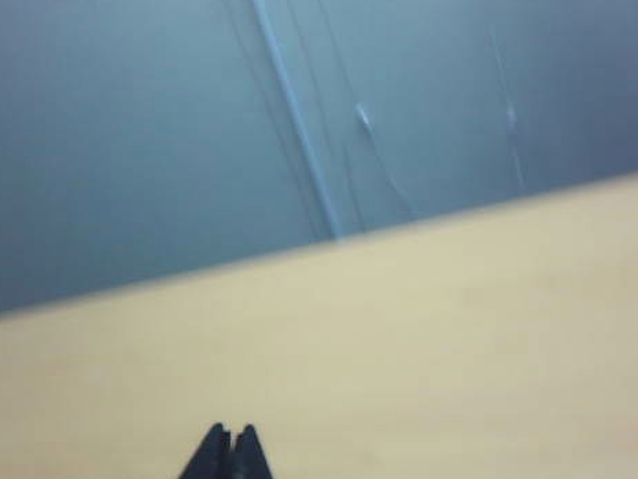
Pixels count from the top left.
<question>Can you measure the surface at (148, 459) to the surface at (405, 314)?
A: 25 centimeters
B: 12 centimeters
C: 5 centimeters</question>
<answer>A</answer>
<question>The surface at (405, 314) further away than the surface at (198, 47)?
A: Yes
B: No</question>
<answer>B</answer>
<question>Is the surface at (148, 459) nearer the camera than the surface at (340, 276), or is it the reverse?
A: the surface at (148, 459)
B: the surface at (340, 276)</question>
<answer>A</answer>
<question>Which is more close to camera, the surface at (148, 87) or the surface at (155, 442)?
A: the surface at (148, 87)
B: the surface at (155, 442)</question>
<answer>B</answer>
